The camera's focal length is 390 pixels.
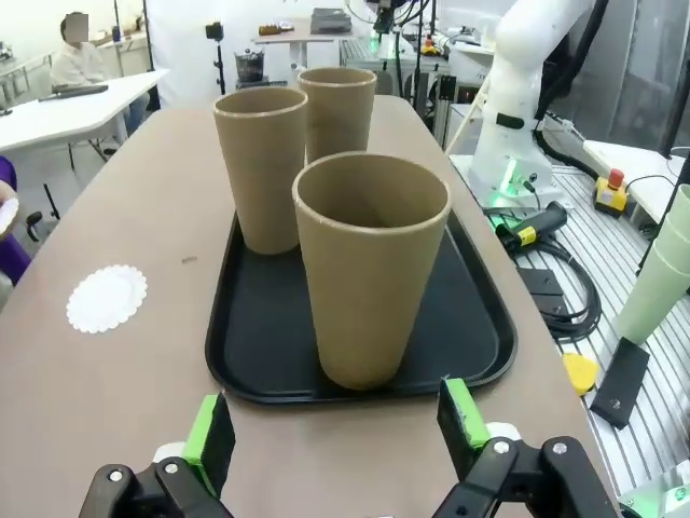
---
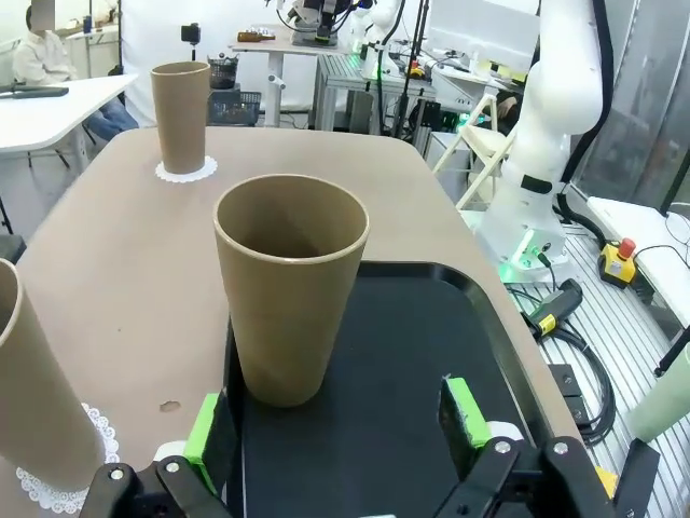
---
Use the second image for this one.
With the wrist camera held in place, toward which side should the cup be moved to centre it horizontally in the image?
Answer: Right.
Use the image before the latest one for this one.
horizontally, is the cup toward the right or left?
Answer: Right.
